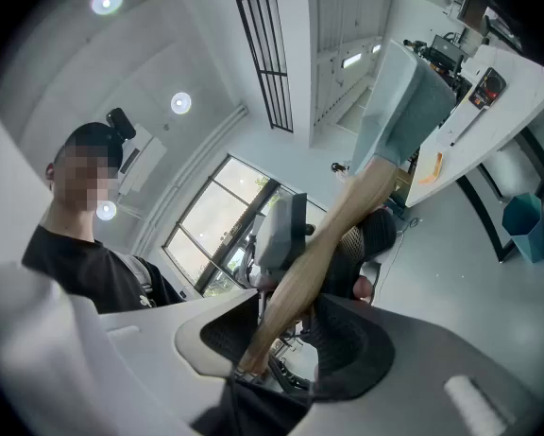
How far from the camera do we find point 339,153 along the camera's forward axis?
3.11 m

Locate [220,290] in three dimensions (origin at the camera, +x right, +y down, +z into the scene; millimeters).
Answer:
(-1302, 1790, 3228)

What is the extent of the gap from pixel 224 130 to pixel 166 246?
3.77 metres

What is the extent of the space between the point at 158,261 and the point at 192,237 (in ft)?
4.61

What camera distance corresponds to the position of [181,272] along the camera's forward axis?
3.36m

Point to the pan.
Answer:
[407, 96]

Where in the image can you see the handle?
(331, 237)

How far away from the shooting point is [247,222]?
3371 millimetres

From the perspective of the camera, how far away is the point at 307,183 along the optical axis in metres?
3.16

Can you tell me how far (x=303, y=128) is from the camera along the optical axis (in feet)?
9.26

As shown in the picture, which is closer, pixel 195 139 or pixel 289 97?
pixel 289 97

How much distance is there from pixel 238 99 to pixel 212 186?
263.2cm

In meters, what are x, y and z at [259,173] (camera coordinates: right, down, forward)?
(-0.344, -1.170, 3.679)

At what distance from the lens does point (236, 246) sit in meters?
3.31

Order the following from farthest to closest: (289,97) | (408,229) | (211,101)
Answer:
(211,101)
(289,97)
(408,229)

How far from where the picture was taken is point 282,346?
232.8 cm

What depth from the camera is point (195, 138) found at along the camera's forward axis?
11.236ft

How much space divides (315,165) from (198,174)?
3142mm

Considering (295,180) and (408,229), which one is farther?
(295,180)
